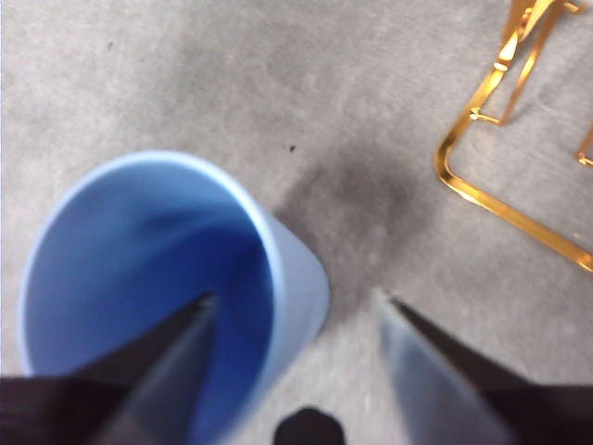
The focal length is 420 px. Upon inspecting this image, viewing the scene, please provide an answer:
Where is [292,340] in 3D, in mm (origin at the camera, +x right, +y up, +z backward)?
(-3, -34, -119)

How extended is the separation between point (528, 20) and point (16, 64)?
12.40 inches

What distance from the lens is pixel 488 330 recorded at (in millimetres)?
180

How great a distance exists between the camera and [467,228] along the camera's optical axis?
0.619 ft

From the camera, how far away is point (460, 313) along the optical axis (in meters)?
0.185

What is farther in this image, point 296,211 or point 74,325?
point 296,211

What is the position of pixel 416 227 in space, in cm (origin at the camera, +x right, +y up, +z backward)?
(5.3, -0.3, -19.5)

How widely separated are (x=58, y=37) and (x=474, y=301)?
30.0cm

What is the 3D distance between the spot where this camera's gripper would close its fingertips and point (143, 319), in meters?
0.070

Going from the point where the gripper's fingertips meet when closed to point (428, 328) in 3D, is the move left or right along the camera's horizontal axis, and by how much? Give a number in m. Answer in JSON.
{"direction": "right", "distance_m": 0.031}

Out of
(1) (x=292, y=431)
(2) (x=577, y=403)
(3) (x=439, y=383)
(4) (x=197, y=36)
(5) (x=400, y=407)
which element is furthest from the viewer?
(4) (x=197, y=36)

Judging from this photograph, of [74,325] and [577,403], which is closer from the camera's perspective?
[577,403]

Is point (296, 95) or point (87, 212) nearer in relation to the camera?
point (87, 212)

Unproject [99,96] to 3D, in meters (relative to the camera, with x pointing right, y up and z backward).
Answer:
(-0.127, 0.077, -0.260)

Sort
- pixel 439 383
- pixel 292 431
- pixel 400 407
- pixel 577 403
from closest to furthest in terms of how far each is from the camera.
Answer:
pixel 577 403 < pixel 439 383 < pixel 400 407 < pixel 292 431

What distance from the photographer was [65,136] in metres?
0.264

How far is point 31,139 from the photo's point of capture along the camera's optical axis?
0.894 ft

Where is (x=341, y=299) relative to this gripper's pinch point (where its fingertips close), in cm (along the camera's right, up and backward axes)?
(1.7, -0.8, -7.7)

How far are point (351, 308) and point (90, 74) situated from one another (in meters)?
0.218

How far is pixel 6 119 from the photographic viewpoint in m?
0.282

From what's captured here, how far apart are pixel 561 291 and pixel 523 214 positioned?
1.38 inches

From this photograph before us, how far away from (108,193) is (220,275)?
0.093m

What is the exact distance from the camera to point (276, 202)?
0.217 meters

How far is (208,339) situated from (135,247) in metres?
0.051

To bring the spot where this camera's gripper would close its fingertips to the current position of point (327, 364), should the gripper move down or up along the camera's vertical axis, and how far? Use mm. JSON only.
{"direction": "down", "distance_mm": 38}

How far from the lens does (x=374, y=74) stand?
0.211 m

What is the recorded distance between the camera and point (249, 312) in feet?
0.692
